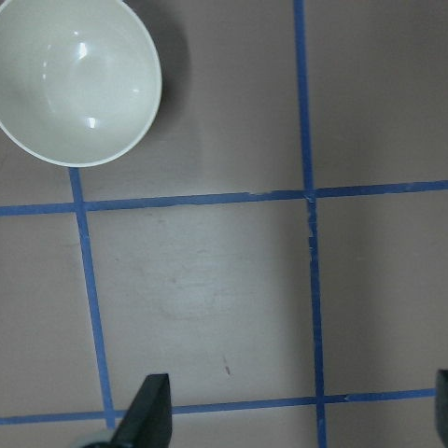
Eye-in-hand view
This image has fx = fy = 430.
What's the distance between the gripper's fingertips and the bowl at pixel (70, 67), in mm? -> 388
